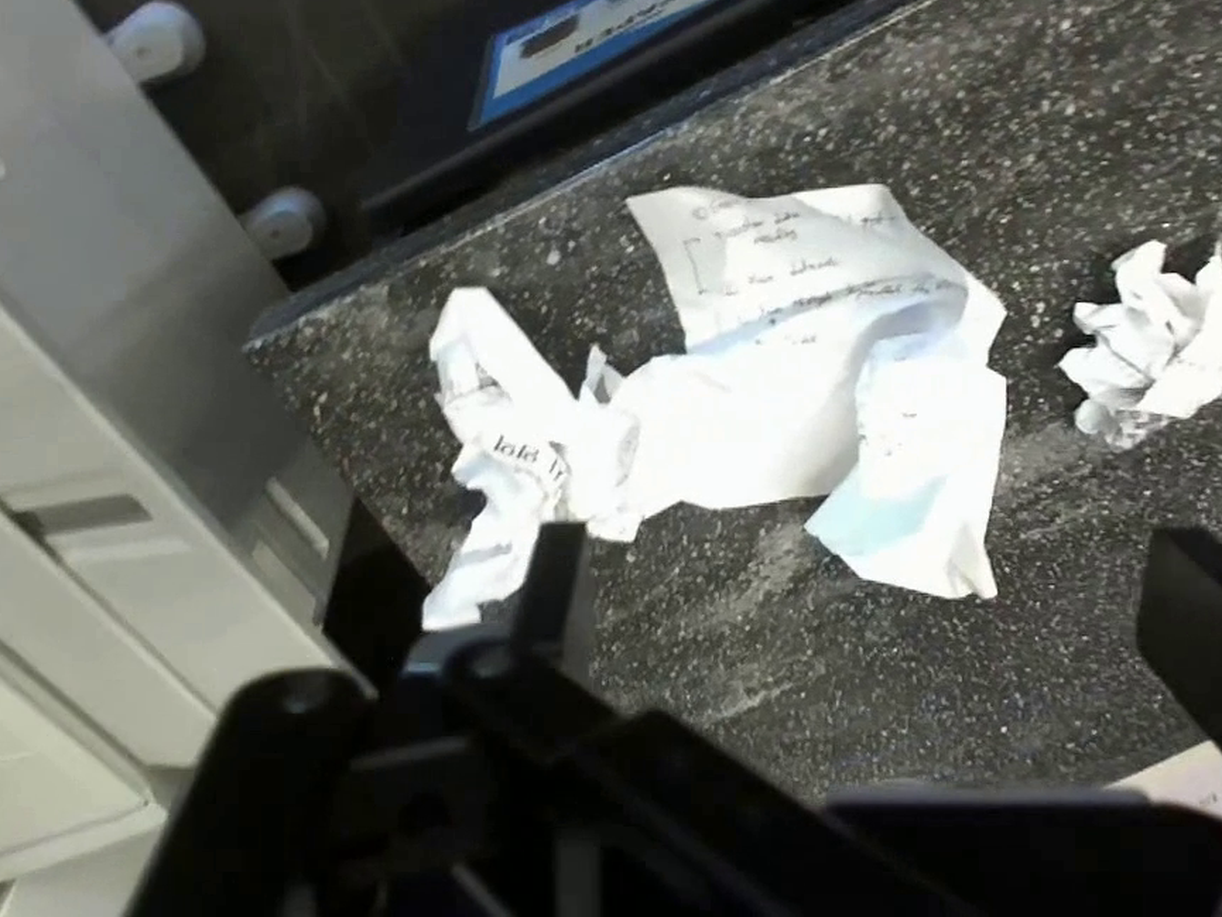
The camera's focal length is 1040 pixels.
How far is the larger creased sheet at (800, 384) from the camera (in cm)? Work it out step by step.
Actual span: about 13.5 cm
Opposite edges: (632, 375), (1003, 395)
Apparent span = sqrt((1003 - 632)^2 + (395 - 375)^2) = 372 px
Depth = focal length * actual span / apparent span = 1040 * 13.5 / 372 = 37.7 cm
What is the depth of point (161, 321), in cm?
94.0
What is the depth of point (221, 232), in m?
1.15
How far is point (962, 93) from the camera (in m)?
0.38
